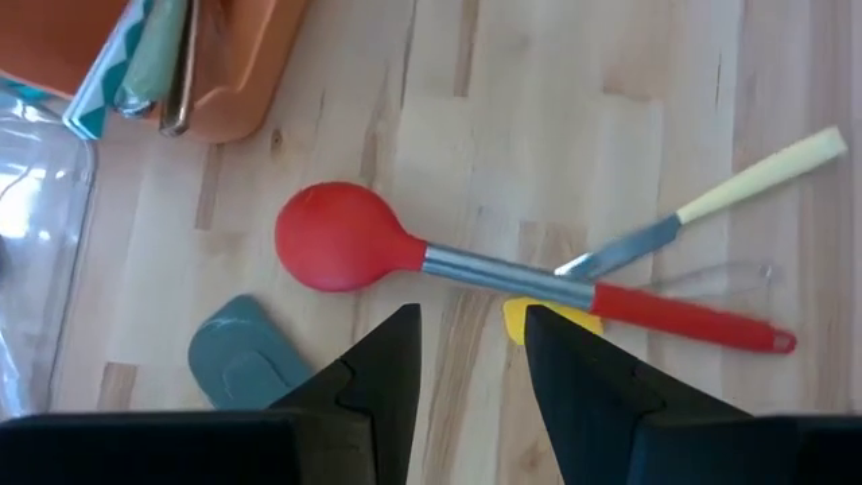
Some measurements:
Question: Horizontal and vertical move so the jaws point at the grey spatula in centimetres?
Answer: 13.4 left, then 10.5 down

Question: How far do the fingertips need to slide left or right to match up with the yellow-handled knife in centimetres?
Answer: 18.0 right

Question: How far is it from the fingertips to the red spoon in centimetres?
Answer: 13.6

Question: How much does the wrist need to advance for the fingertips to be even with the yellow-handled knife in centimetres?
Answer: 17.9

